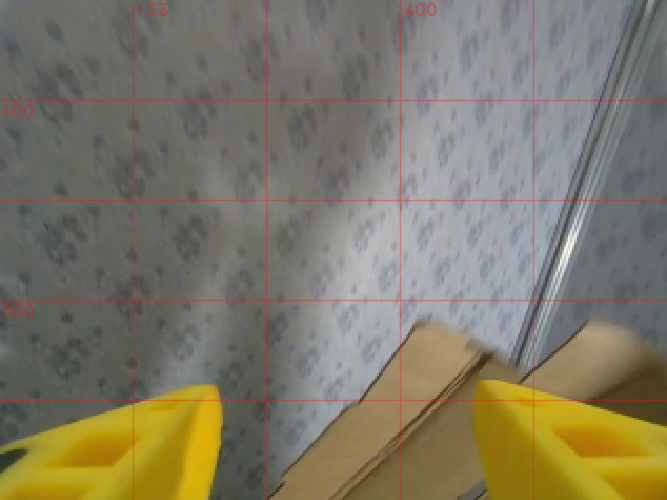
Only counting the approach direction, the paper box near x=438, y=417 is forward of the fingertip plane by eight centimetres.
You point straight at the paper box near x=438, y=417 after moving five centimetres to the right and nine centimetres down.
